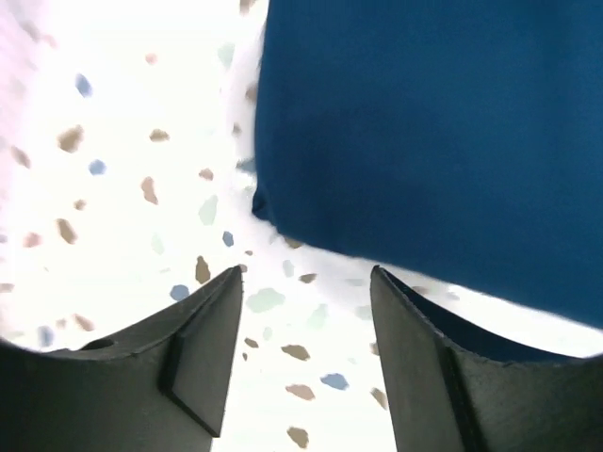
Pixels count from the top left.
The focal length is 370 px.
Give me the side offset to the navy cloth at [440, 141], measured from the fingertips. [millimetres] No need to be exact.
Answer: 67 millimetres right or so.
What's the approach distance from the fingertips to the navy cloth? [millimetres] No need to be exact.
Answer: Looks like 70 millimetres.
